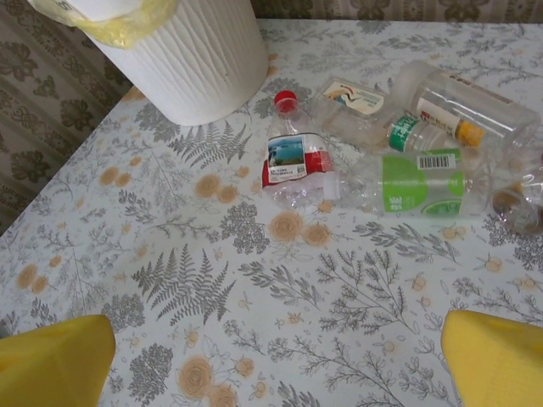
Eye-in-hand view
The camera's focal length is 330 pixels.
> Left or right of the gripper: the green-label bottle at (421, 182)? Return JSON.
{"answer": "right"}
> For a student exercise: find the displacement, in the gripper frame, from the fingertips to the white-label bottle at (352, 97). I need it in cm. A rough figure will do. Return JSON. Count right and up and forward as positive.
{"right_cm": 10, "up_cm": 2, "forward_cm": 34}
> To point the jaws dead-on at the longer orange-capped bottle at (463, 106), how much should they move horizontally and vertically in the tool frame? I need it in cm. A rough figure will do. Return JSON. Use signs: + is right and up.
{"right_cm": 20, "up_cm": 2}
> Is the separation between the crushed red-label bottle at (293, 165) and the tool tip below 20 centimetres? Return JSON.
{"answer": false}
> Say the depth of the floral cloth at (254, 281). I need it in cm. A rough figure will do. Return JSON.
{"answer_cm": 39}
> Side offset from my fingertips to the floral cloth at (254, 281)? I need it in cm. A rough figure will do. Return JSON. Positive means right.
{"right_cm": -2}
